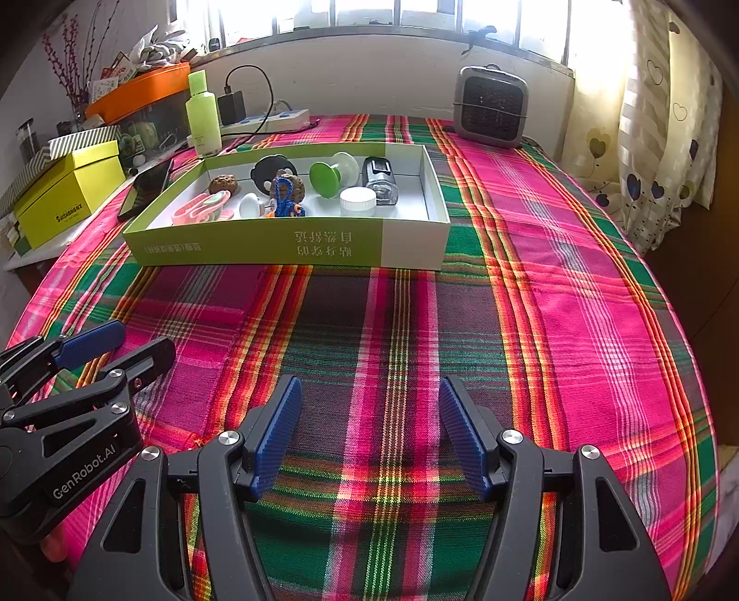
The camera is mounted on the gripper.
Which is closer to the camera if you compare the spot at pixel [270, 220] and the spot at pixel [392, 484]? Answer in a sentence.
Checking the spot at pixel [270, 220] against the spot at pixel [392, 484], the one with less depth is the spot at pixel [392, 484].

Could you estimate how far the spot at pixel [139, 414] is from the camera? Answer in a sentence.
The distance from the camera to the spot at pixel [139, 414] is 0.109 m.

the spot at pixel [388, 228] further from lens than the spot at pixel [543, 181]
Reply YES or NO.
NO

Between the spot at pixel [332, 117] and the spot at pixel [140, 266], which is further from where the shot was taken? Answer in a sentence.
Given the spot at pixel [140, 266] and the spot at pixel [332, 117], the farther one from the lens is the spot at pixel [332, 117].

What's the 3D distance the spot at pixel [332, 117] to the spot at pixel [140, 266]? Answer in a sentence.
The Euclidean distance from the spot at pixel [332, 117] to the spot at pixel [140, 266] measures 0.461 m.

